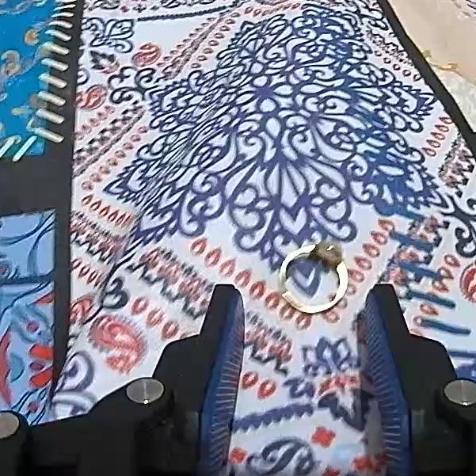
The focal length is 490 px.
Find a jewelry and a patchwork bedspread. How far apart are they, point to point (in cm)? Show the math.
Jewelry: pixel (329, 255), depth ≈ 14.0 cm
Patchwork bedspread: pixel (144, 59), depth ≈ 23.3 cm
Offset across the image ≈ 12.2 cm
Depth offset = 23.3 − 14.0 = 9.3 cm
Distance = √(offset across the image² + depth offset²) = √(12.2² + 9.3²) = 15.3 cm
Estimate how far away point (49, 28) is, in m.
0.22
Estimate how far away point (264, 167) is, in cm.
15.3
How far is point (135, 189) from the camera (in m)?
0.18
